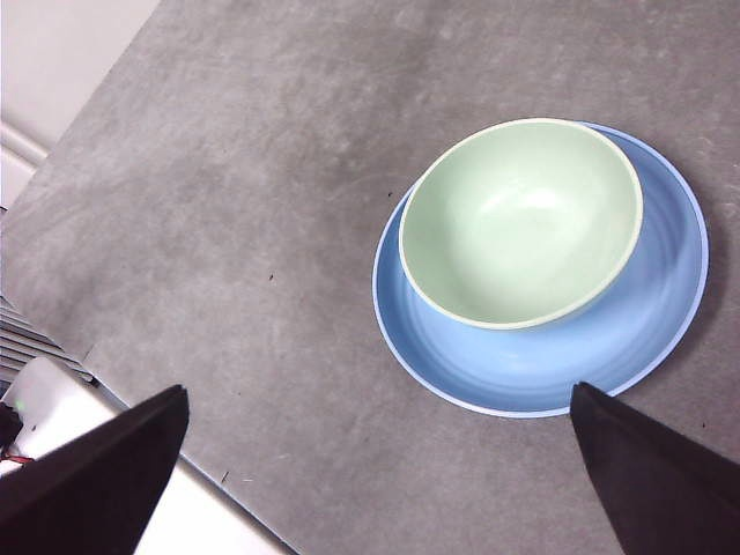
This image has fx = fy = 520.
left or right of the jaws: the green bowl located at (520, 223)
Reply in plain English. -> Right, judging by the image.
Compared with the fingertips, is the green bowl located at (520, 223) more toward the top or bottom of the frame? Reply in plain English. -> The green bowl located at (520, 223) is nearer the top of the frame than the fingertips.
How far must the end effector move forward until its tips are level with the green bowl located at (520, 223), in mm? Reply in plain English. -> Looks like 244 mm.
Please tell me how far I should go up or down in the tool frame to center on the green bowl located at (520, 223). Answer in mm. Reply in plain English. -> Move the gripper 24 mm down.
